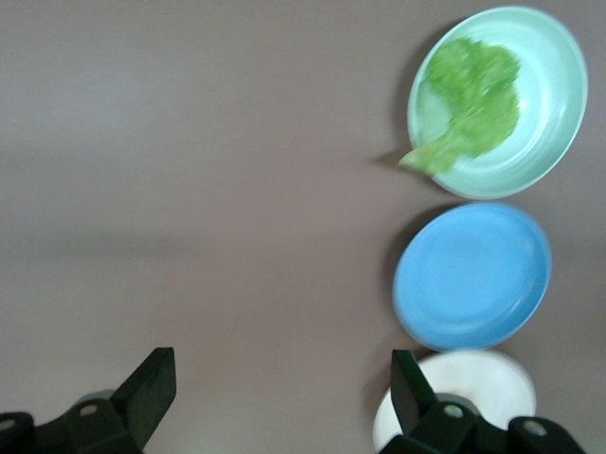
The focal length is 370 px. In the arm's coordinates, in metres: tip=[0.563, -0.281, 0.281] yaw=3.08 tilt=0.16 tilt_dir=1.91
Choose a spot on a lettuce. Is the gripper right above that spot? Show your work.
Lettuce: pixel (472, 75)
Spot straight below the gripper: (282, 226)
Error right in the picture ≈ 0.210 m
Error up in the picture ≈ 0.168 m
Picture right, in the arm's axes = (cos(yaw), sin(yaw)) = (cos(3.08), sin(3.08)) = (-0.998, 0.062)
Picture up, in the arm's axes = (-sin(yaw), cos(yaw)) = (-0.062, -0.998)
Move = error right × picture right + error up × picture up = 0.210 × (-0.998, 0.062) + 0.168 × (-0.062, -0.998) = (-0.220, -0.155) m
New position = tip + move = (0.563, -0.281) + (-0.220, -0.155) = (0.343, -0.436) m
Distance to move = √((-0.220)² + (-0.155)²) = 0.269 m
Lined up (within 0.02 m)? 0.269 ≥ 0.02, so no
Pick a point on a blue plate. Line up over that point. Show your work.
Blue plate: pixel (472, 274)
Spot straight below the gripper: (282, 226)
Error right in the picture ≈ 0.244 m
Error up in the picture ≈ -0.070 m
Picture right, in the arm's axes = (cos(yaw), sin(yaw)) = (cos(3.08), sin(3.08)) = (-0.998, 0.062)
Picture up, in the arm's axes = (-sin(yaw), cos(yaw)) = (-0.062, -0.998)
Move = error right × picture right + error up × picture up = 0.244 × (-0.998, 0.062) + (-0.070) × (-0.062, -0.998) = (-0.239, 0.085) m
New position = tip + move = (0.563, -0.281) + (-0.239, 0.085) = (0.324, -0.196) m
Distance to move = √((-0.239)² + 0.085²) = 0.254 m
Lined up before the move (within 0.02 m)? 0.254 ≥ 0.02, so no
